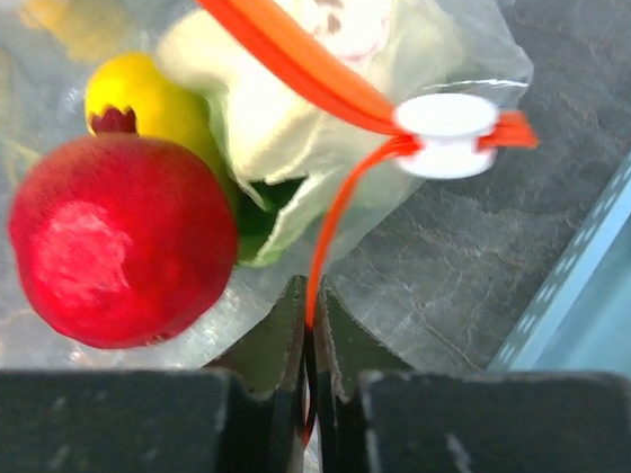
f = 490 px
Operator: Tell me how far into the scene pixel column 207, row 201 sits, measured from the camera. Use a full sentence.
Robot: Relative to the camera, pixel column 207, row 201 sits at a depth of 155 millimeters.
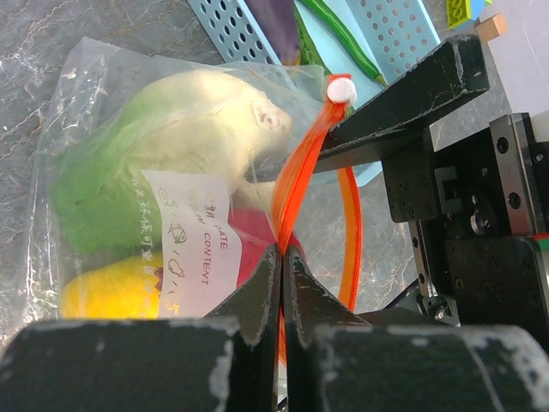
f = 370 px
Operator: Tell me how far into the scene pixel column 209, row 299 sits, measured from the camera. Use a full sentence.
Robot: Relative to the camera, pixel column 209, row 299 sits at a depth of 179 millimeters.
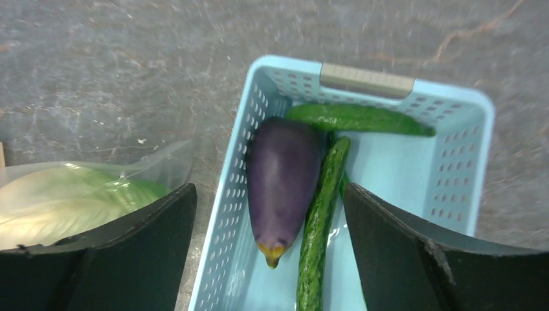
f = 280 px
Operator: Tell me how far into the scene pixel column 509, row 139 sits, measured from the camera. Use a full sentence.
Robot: Relative to the camera, pixel column 509, row 139 sits at a depth of 297 millimeters.
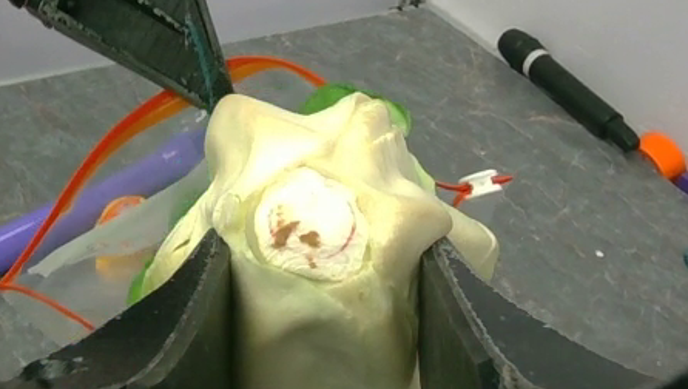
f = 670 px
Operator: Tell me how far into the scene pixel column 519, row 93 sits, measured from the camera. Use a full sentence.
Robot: Relative to the camera, pixel column 519, row 93 sits at a depth of 778 millimeters.
